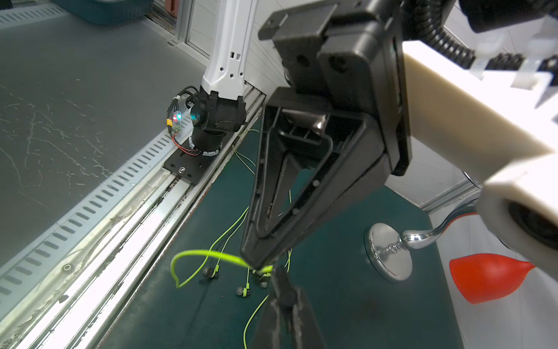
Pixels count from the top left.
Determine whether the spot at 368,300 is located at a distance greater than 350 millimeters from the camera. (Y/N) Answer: Y
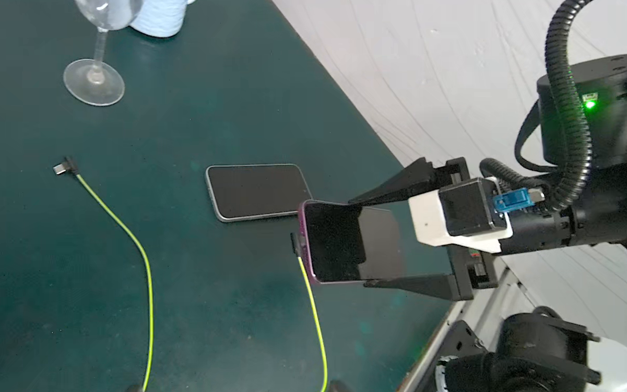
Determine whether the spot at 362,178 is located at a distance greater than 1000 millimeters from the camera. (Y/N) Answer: N
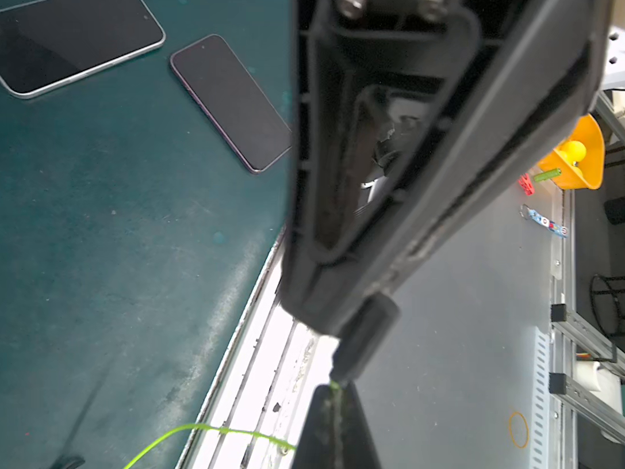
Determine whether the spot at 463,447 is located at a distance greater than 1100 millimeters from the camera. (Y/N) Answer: N
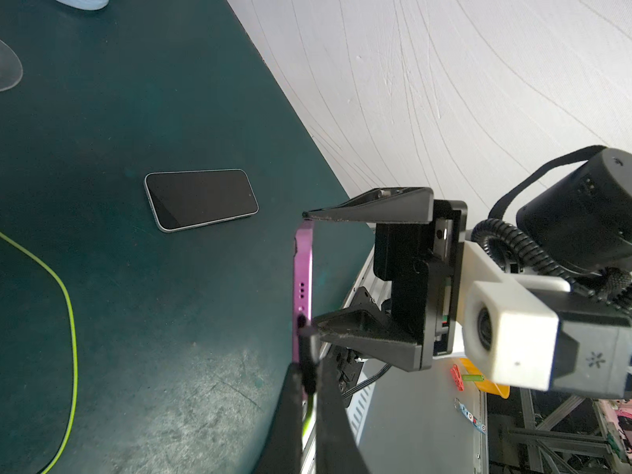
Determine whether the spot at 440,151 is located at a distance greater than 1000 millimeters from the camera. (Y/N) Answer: N
